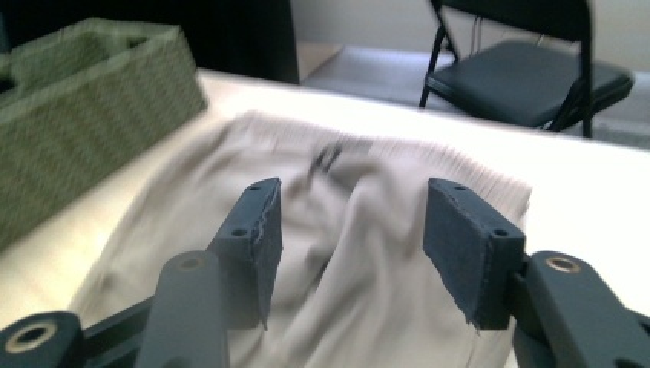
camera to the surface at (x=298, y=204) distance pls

Around 330 mm.

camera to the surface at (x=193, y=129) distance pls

Around 485 mm.

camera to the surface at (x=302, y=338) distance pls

Around 237 mm.

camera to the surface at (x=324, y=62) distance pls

Around 2147 mm.

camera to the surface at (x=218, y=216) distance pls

Around 342 mm.

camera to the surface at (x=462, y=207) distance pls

Around 84 mm.

